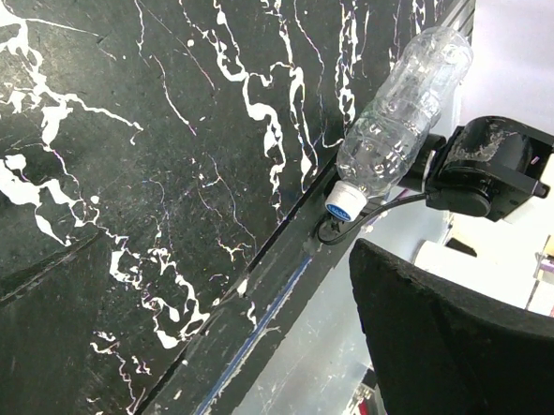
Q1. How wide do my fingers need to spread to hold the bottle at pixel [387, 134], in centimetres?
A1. 6.0 centimetres wide.

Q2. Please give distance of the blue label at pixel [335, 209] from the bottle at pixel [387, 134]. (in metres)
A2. The distance is about 0.080 metres.

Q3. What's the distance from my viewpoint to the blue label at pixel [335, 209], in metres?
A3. 0.360 metres.

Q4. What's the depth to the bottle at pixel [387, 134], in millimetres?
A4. The bottle at pixel [387, 134] sits about 355 millimetres away.

